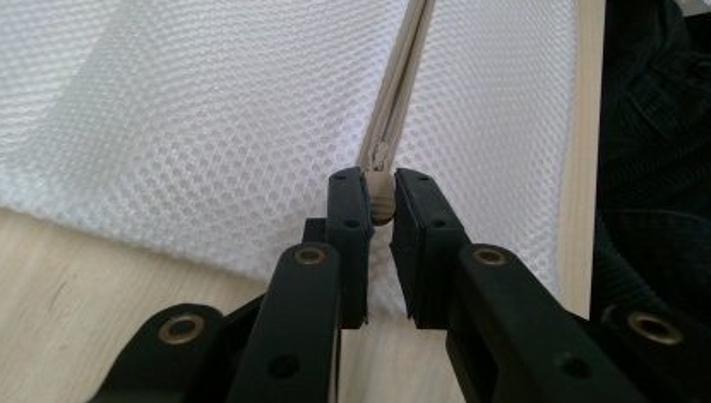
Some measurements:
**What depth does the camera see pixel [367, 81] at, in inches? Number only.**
5.9

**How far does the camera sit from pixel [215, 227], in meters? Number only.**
0.127

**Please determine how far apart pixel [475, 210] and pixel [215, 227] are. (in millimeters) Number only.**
98

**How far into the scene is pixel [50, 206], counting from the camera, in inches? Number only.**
4.7

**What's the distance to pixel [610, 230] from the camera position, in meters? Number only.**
0.207

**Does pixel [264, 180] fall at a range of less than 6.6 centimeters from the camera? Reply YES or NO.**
NO

